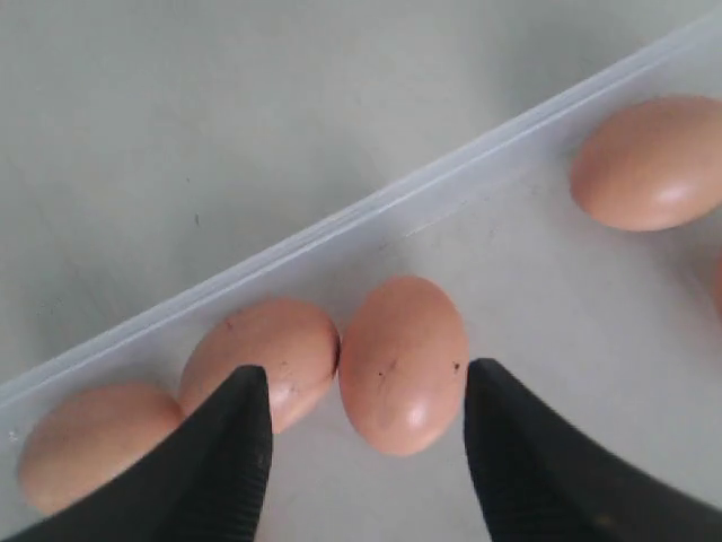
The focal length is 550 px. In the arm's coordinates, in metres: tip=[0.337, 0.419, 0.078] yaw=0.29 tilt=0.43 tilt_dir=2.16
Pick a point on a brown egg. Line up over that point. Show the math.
Brown egg: at (404, 349)
Spot straight below the gripper: (381, 369)
Error right in the picture: about 0.007 m
Error up in the picture: about 0.006 m
Picture right, in the arm's axes = (cos(yaw), sin(yaw)) = (cos(0.29), sin(0.29)) = (0.958, 0.286)
Picture up, in the arm's axes = (-sin(yaw), cos(yaw)) = (-0.286, 0.958)
Move = error right * picture right + error up * picture up = 0.007 * (0.958, 0.286) + 0.006 * (-0.286, 0.958) = (0.005, 0.008) m
Goal = tip + move = (0.337, 0.419) + (0.005, 0.008) = (0.342, 0.427) m
Length of the move = sqrt(0.005^2 + 0.008^2) = 0.009 m
Lined up before the move (within 0.02 m)? 0.009 < 0.02, so yes
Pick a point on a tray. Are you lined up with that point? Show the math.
Tray: at (598, 315)
Spot straight below the gripper: (381, 369)
Error right in the picture: about 0.078 m
Error up in the picture: about 0.015 m
Picture right, in the arm's axes = (cos(yaw), sin(yaw)) = (cos(0.29), sin(0.29)) = (0.958, 0.286)
Picture up, in the arm's axes = (-sin(yaw), cos(yaw)) = (-0.286, 0.958)
Move = error right * picture right + error up * picture up = 0.078 * (0.958, 0.286) + 0.015 * (-0.286, 0.958) = (0.070, 0.037) m
Goal = tip + move = (0.337, 0.419) + (0.070, 0.037) = (0.407, 0.456) m
Length of the move = sqrt(0.070^2 + 0.037^2) = 0.079 m
Lined up (within 0.02 m)? 0.079 >= 0.02, so no
